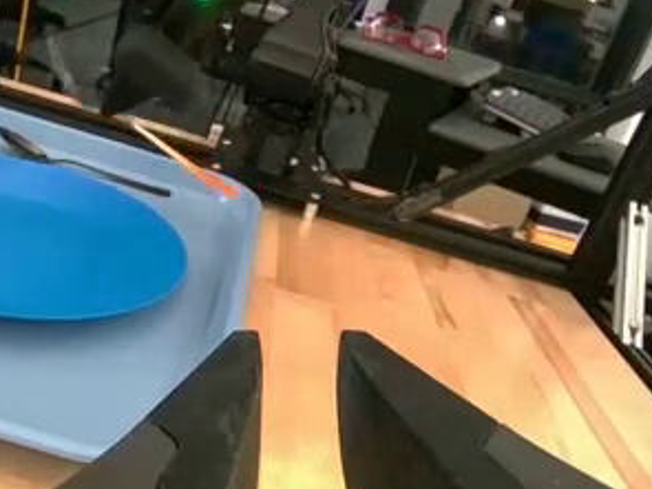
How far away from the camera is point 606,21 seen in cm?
378.5

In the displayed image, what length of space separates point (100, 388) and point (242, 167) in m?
0.401

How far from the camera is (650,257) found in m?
0.811

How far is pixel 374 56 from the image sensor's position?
3.848ft

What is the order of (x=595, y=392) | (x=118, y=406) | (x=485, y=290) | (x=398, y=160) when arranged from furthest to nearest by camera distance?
(x=398, y=160)
(x=485, y=290)
(x=595, y=392)
(x=118, y=406)

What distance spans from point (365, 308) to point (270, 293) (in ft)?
0.278

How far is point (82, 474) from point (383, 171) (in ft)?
3.917

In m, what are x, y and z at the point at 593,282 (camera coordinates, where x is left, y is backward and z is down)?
(-0.285, -0.822, 0.041)

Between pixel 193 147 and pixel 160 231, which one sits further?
pixel 193 147

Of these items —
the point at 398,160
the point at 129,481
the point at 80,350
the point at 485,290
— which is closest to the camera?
the point at 129,481

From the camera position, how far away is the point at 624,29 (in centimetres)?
389.8

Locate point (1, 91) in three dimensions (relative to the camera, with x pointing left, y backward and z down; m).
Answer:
(0.372, -0.774, -0.175)

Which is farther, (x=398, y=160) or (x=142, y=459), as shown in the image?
(x=398, y=160)

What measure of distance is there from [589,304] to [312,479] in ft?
1.706

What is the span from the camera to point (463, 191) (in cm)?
81.8

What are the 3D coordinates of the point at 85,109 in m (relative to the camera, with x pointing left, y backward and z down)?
(0.278, -0.793, -0.155)

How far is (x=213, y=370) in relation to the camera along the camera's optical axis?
0.088 metres

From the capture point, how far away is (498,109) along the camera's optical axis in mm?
1328

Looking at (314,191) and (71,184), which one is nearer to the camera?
(71,184)

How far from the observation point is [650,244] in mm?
810

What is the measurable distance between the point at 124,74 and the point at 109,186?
0.135m

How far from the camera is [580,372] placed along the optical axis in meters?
0.643

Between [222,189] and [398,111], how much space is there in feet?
1.901
